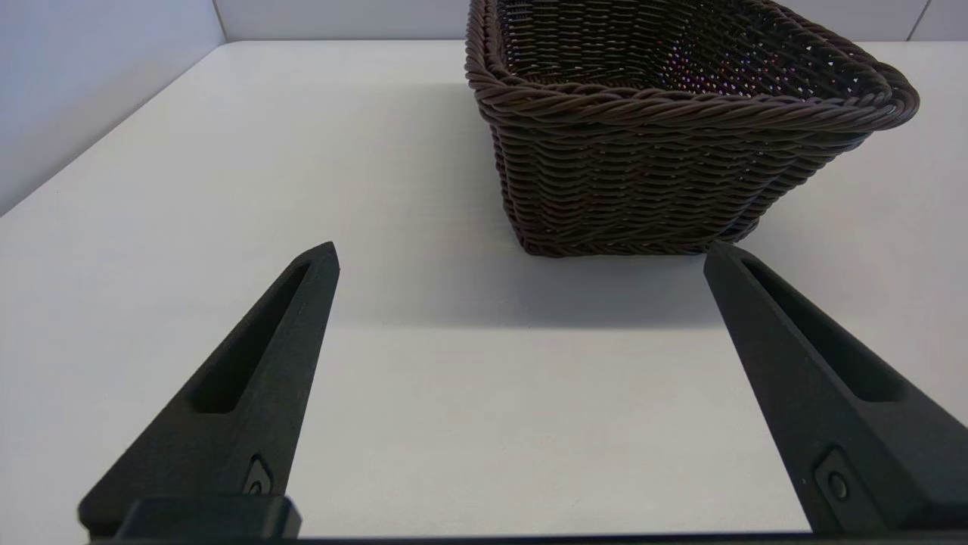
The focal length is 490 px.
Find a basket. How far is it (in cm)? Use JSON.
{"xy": [666, 181], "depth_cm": 23.3}
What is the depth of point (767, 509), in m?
0.177
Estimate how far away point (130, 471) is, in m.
0.063
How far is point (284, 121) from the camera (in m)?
0.425
